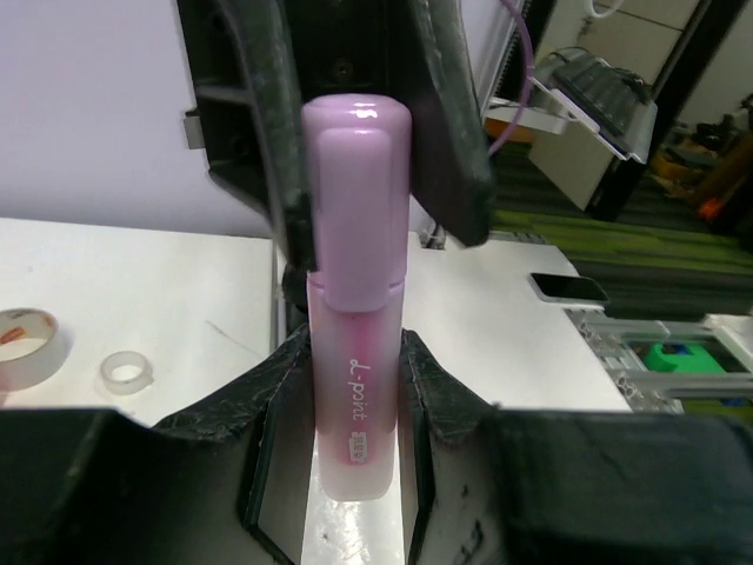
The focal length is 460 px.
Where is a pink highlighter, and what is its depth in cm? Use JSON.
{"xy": [357, 134], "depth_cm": 8.7}
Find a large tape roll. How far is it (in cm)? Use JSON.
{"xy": [35, 364], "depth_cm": 49.3}
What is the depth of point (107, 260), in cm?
68.5
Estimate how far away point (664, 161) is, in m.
4.166
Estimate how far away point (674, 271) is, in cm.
300.9
